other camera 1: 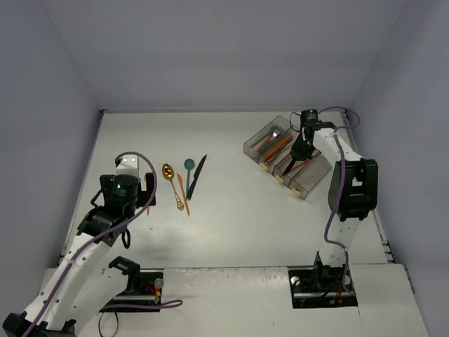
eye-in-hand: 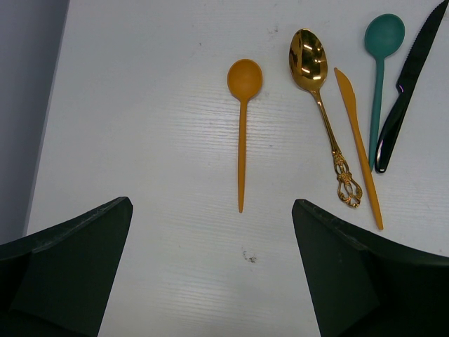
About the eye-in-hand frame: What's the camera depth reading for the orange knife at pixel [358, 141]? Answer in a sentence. From where the picture was taken, the orange knife at pixel [358, 141] is about 30.2 cm away.
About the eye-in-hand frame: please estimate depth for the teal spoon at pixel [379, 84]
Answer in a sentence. The teal spoon at pixel [379, 84] sits 30.4 cm from the camera.
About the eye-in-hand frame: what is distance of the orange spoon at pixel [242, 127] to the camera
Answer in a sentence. The range from the camera to the orange spoon at pixel [242, 127] is 32.0 cm.
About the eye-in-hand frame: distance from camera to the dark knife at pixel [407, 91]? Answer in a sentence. The image puts the dark knife at pixel [407, 91] at a depth of 30.0 cm.
